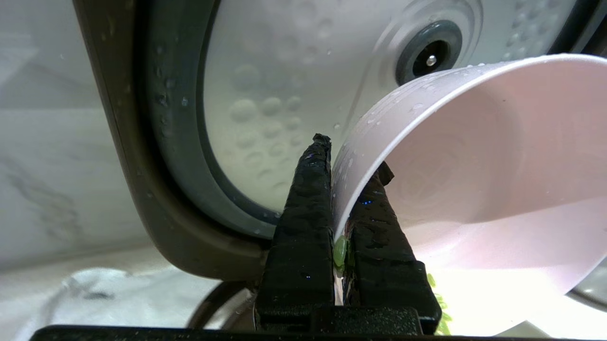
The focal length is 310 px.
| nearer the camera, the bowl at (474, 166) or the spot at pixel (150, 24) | the spot at pixel (150, 24) |
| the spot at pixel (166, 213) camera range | 14.5 cm |
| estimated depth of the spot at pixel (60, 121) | 30.2 cm |
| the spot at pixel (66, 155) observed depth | 31.8 cm |
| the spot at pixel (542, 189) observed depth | 15.7 cm |
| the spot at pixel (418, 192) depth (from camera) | 17.3 cm |
